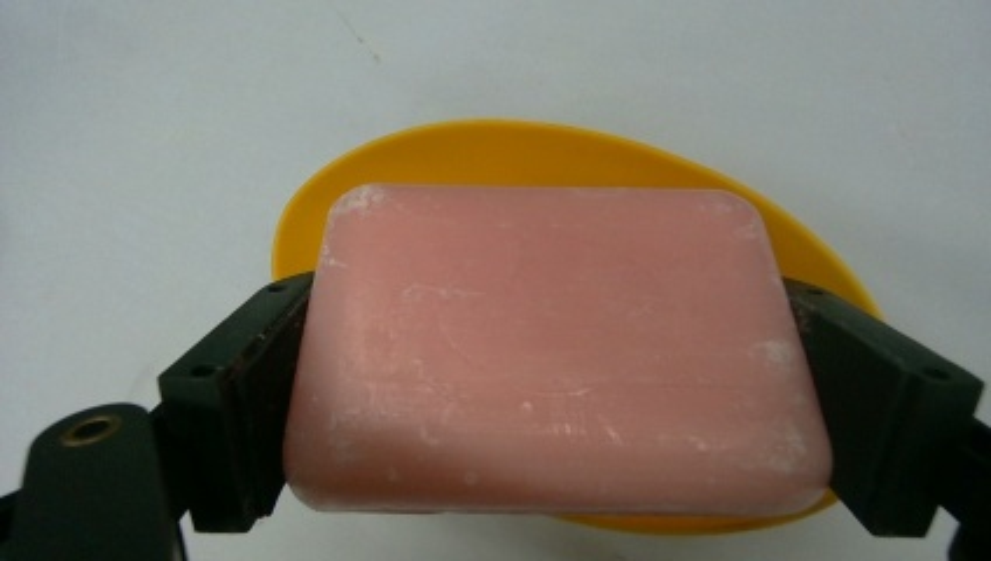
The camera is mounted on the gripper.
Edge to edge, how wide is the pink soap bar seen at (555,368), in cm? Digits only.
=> 4.9
